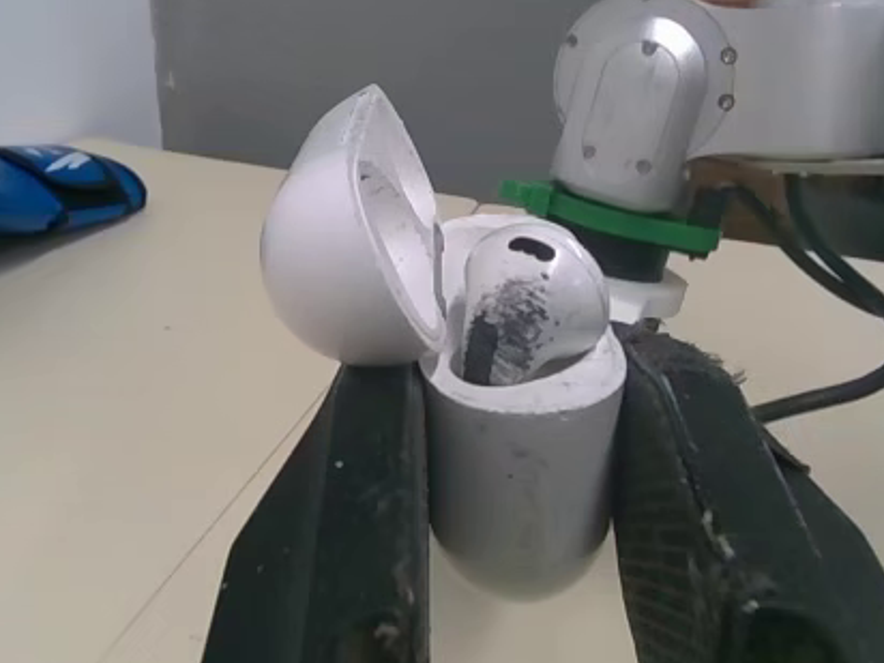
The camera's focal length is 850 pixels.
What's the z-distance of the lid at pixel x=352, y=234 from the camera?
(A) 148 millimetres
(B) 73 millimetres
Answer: (B)
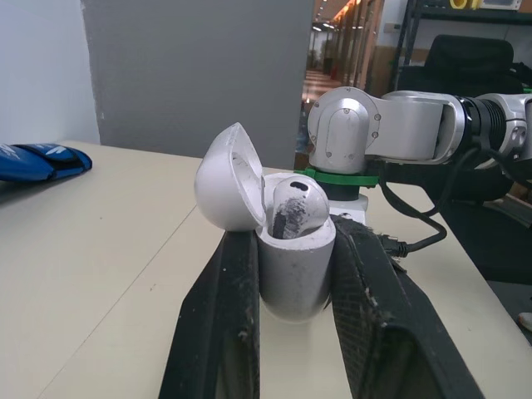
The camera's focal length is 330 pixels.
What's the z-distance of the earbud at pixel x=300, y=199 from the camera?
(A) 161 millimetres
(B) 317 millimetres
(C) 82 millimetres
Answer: (C)
